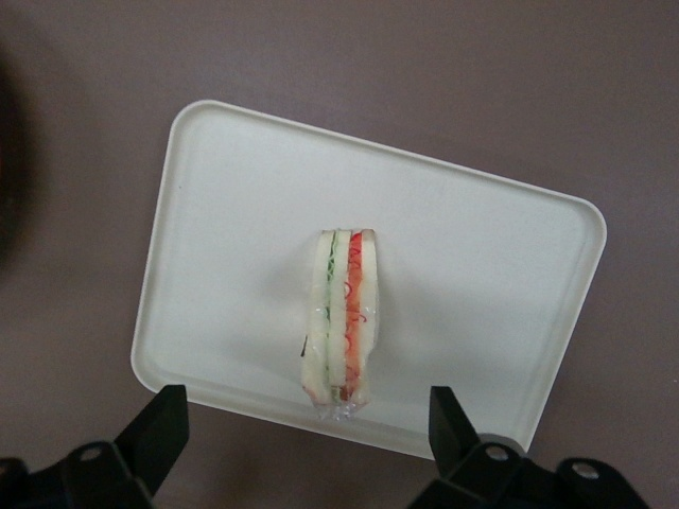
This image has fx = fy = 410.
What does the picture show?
A wrapped sandwich lies on a white rectangular tray on a brownish-grey surface, with black gripper fingers at the bottom edge.
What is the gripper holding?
The gripper isn't holding anything.
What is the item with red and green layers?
A wrapped sandwich
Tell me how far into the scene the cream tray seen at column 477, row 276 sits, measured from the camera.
~36.3 cm
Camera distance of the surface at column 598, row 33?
~32.9 cm
